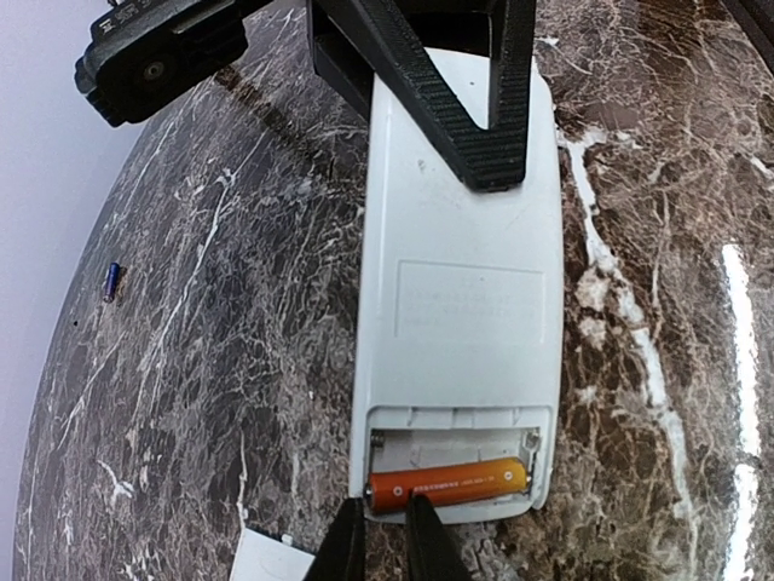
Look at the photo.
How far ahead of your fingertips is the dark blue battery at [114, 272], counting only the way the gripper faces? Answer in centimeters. 26.1cm
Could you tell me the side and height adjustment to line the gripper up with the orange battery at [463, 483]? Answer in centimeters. Right: 1.9cm, then up: 0.5cm
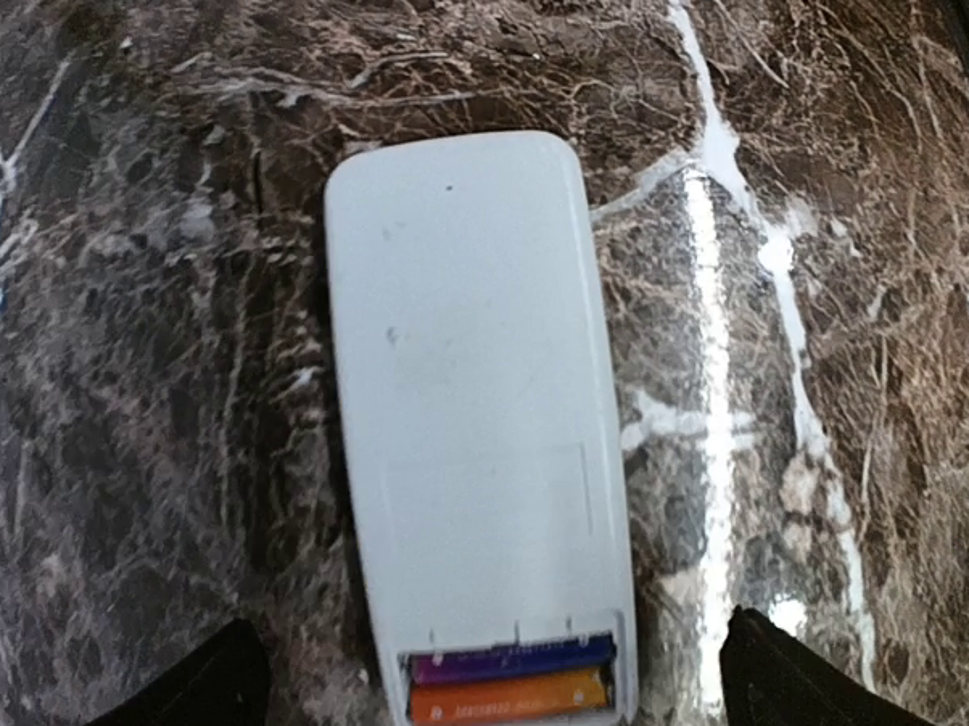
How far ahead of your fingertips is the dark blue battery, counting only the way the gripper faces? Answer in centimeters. 0.7cm
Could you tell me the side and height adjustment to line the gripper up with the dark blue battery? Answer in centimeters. Right: 0.3cm, then down: 1.2cm
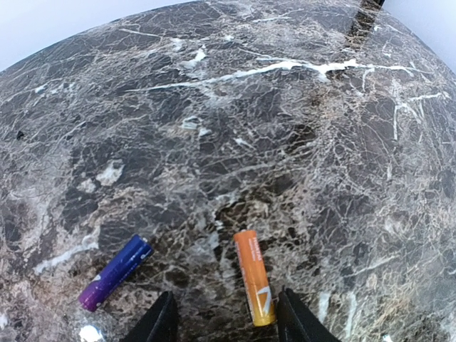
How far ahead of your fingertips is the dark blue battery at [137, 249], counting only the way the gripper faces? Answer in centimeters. 1.3cm
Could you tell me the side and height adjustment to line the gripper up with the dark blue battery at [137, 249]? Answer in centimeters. Left: 3.9cm, then up: 1.6cm
